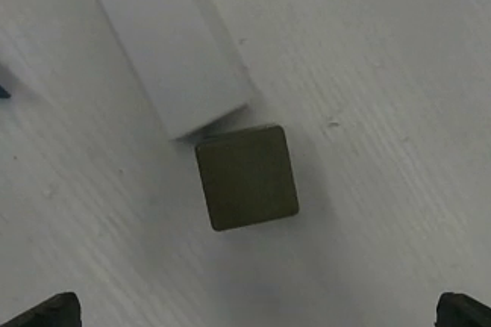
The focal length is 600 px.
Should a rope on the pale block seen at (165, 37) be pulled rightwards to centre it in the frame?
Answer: Yes.
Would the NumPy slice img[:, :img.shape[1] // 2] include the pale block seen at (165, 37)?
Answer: Yes.
